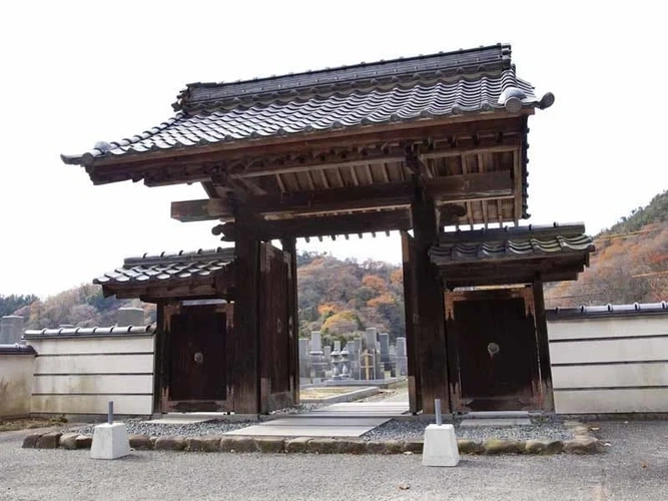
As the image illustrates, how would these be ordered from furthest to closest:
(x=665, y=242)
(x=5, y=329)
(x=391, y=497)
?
(x=665, y=242)
(x=5, y=329)
(x=391, y=497)

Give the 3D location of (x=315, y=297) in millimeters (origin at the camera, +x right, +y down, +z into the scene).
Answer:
(-1431, 3695, 44656)

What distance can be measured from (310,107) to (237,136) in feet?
5.93

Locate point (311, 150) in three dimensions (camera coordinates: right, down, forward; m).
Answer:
(-0.24, -1.08, 6.09)

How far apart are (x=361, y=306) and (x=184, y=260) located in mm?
35515

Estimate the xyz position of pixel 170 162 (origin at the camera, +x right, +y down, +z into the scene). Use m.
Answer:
(-1.84, -0.99, 6.36)

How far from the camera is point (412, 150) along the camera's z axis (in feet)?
20.2

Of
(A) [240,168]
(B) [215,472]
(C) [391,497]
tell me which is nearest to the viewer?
(C) [391,497]

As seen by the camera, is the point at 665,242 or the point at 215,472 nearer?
the point at 215,472

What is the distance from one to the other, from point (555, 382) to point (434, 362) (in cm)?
148

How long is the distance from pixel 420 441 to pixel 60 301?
48027mm

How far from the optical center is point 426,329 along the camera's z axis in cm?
651

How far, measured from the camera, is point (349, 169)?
26.1ft

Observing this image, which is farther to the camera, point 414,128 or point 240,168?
point 240,168

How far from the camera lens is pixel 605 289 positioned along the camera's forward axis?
30672 mm

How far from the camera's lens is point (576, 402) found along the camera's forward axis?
6.55 m

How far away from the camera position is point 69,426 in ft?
25.3

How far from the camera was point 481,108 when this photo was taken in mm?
5203

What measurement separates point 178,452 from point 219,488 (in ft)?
5.21

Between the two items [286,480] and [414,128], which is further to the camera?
[414,128]

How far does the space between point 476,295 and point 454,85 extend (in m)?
2.77

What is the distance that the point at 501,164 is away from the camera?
7234 mm

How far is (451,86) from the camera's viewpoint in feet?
24.0
